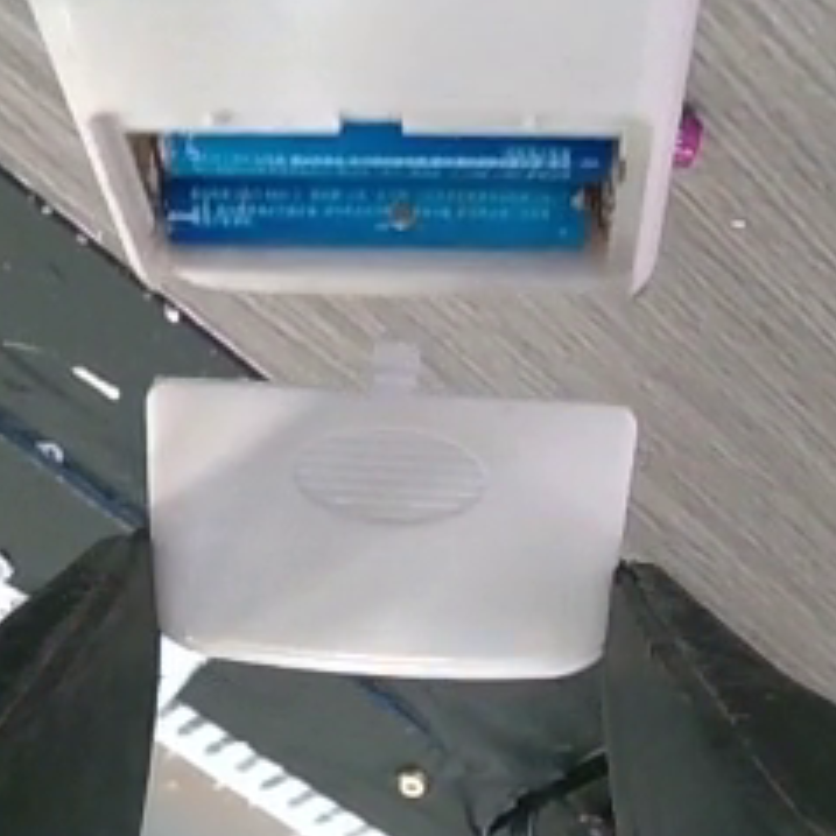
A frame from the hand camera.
### What would the cover measure tip to tip?
(A) 5.1 cm
(B) 10.0 cm
(A) 5.1 cm

### Check which of the remote and the cover is farther from the camera.
(A) the remote
(B) the cover
(B) the cover

